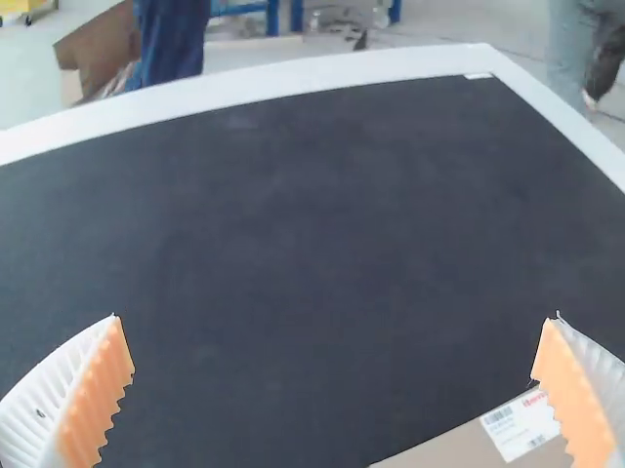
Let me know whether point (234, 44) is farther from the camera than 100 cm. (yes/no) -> Yes
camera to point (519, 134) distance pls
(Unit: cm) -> Depth: 85.4 cm.
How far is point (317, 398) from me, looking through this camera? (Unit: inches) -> Around 19.0 in.
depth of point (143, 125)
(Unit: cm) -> Close to 83.3 cm.
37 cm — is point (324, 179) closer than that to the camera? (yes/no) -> No
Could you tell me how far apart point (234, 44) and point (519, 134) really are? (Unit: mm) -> ~2308 mm
